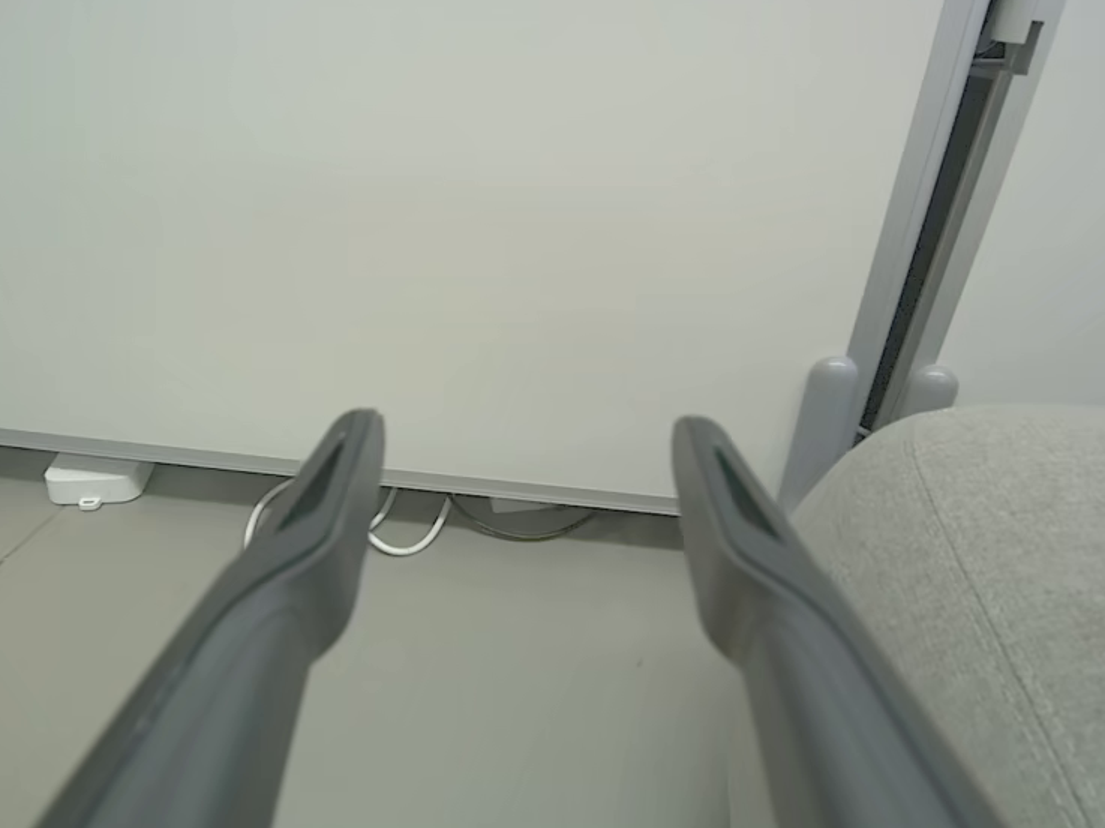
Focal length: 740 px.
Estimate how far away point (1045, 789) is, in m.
0.188
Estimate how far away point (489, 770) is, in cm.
54.7
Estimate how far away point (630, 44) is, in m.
0.515
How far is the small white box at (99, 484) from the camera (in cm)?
74.0
